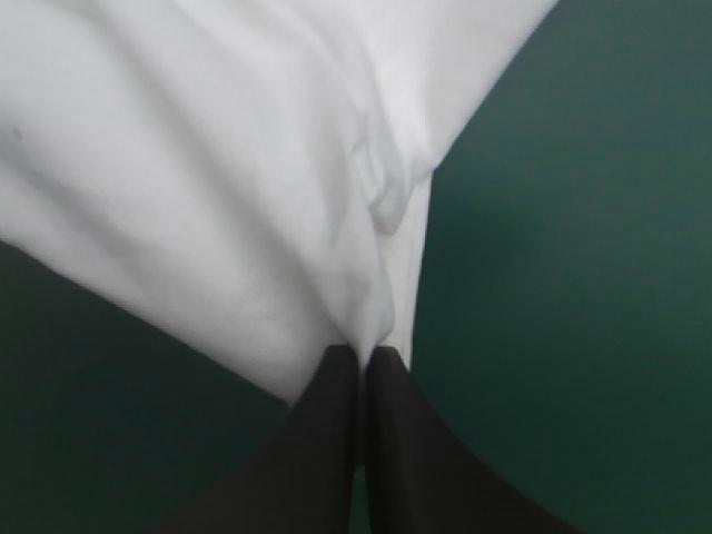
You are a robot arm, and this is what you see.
(1) please estimate depth for the point at (483, 128)
(Unit: millimetres) Number only.
Solution: 164
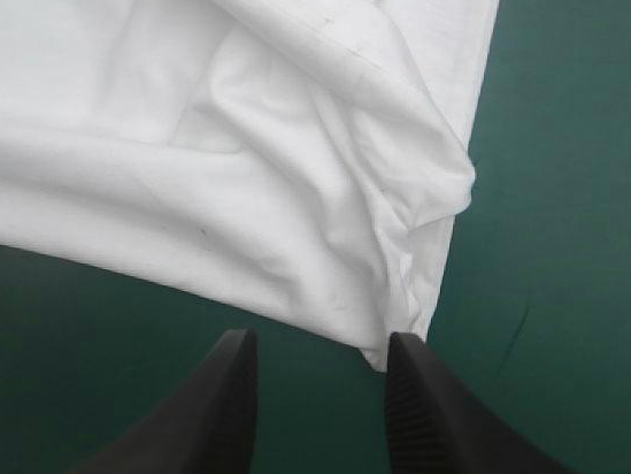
(2) please estimate depth for the teal-green cover located at (575, 204)
(Unit: millimetres) Number only.
Solution: 241
